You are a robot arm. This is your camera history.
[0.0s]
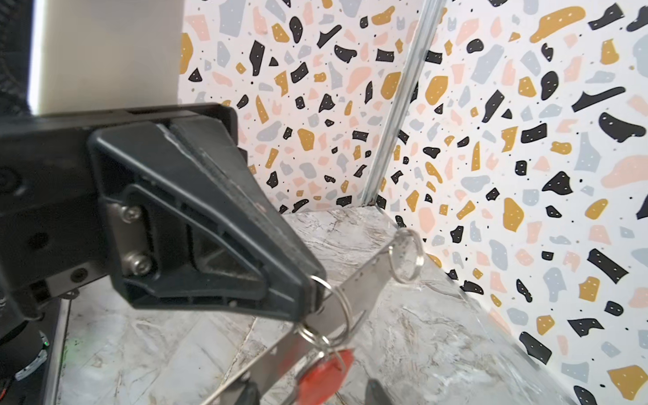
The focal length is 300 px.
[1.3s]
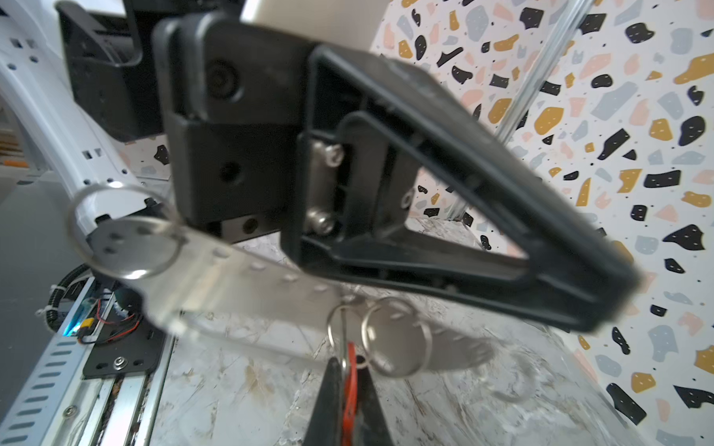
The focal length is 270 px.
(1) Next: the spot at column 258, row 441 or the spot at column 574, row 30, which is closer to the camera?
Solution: It's the spot at column 258, row 441.
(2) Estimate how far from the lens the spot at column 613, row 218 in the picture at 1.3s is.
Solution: That's 54.1 cm.
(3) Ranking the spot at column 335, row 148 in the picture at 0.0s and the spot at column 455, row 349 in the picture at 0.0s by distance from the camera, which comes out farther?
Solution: The farther one is the spot at column 335, row 148 in the picture at 0.0s.
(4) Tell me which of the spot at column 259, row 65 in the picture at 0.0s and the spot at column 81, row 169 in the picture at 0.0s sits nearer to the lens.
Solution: The spot at column 81, row 169 in the picture at 0.0s is nearer the lens.
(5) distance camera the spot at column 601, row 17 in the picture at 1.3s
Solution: Looks like 57.3 cm.
